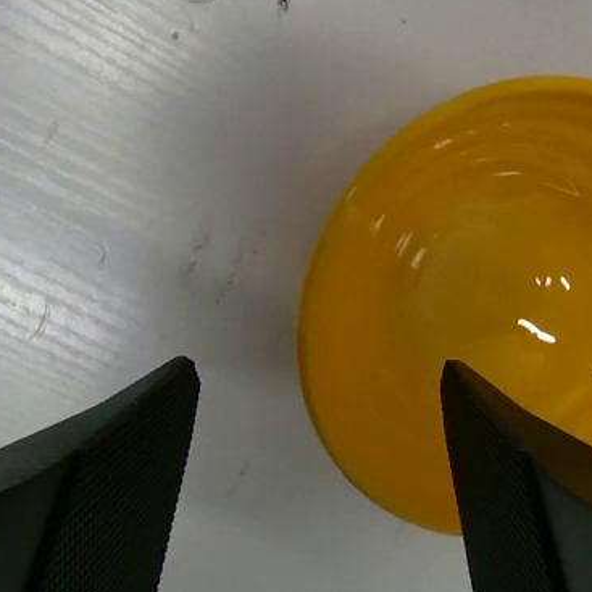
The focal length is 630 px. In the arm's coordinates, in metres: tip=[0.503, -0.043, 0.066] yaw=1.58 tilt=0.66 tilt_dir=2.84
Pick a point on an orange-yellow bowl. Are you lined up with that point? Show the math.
Orange-yellow bowl: at (542, 236)
Where the gripper would land, going straight down: (311, 361)
Offset right in the image ≈ 0.075 m
Offset up in the image ≈ 0.025 m
Image right, in the arm's axes = (cos(yaw), sin(yaw)) = (cos(1.58), sin(1.58)) = (-0.009, 1.000)
Image up, in the arm's axes = (-sin(yaw), cos(yaw)) = (-1.000, -0.009)
Move = offset right × image right + offset up × image up = 0.075 × (-0.009, 1.000) + 0.025 × (-1.000, -0.009) = (-0.026, 0.075) m
New position = tip + move = (0.503, -0.043) + (-0.026, 0.075) = (0.477, 0.032) m
Length of the move = √((-0.026)² + 0.075²) = 0.079 m
Lined up (within 0.02 m)? 0.079 ≥ 0.02, so no
